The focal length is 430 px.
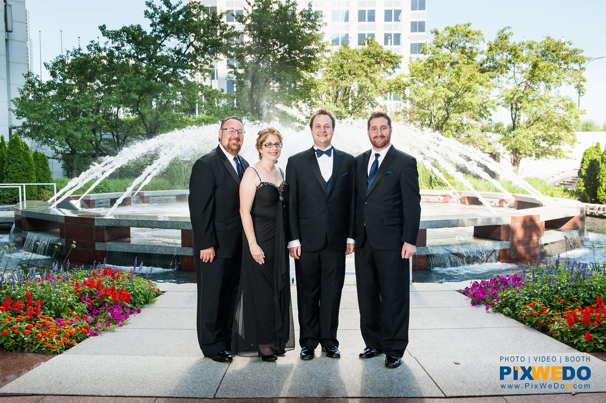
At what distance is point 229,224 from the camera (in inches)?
156

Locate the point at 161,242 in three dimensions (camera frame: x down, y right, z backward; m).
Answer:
(0.92, -3.19, -9.67)

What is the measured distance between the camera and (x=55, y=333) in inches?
172

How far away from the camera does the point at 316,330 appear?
13.1 feet

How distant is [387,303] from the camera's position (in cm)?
389

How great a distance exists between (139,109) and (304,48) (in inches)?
439

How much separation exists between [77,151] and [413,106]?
23.2 metres

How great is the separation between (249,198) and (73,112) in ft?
88.2

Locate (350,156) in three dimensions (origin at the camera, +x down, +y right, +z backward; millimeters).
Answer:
(-423, 454, -4070)

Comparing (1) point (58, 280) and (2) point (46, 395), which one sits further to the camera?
(1) point (58, 280)

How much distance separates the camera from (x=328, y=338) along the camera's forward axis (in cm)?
396

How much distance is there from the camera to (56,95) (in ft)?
83.1

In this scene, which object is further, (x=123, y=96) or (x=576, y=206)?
(x=123, y=96)

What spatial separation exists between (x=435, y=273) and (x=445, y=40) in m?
24.9

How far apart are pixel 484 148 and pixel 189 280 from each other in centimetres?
2589

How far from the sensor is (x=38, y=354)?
164 inches

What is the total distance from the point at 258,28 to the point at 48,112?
1345 centimetres

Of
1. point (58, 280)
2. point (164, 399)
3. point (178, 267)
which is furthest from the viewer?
point (178, 267)

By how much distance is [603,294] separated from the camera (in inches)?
200

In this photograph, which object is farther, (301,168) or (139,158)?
(139,158)

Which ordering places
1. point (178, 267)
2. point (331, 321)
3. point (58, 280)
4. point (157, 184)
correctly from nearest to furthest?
point (331, 321)
point (58, 280)
point (178, 267)
point (157, 184)

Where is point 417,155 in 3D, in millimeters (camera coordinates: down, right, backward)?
(-2767, 6884, -25734)

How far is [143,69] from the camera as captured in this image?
1051 inches
